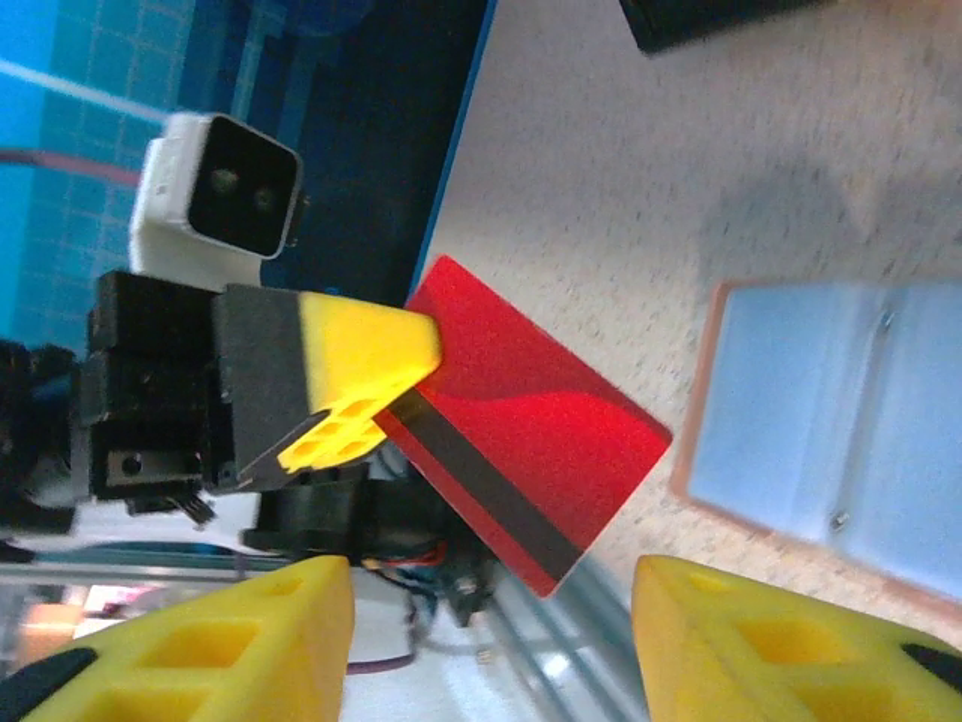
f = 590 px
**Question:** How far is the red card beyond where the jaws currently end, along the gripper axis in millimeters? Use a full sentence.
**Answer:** In the pointing direction, the distance still to close between the jaws and the red card is 59 mm.

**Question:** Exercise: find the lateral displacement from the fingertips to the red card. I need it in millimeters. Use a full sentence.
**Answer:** With respect to the gripper tips, the lateral displacement of the red card is 12 mm right.

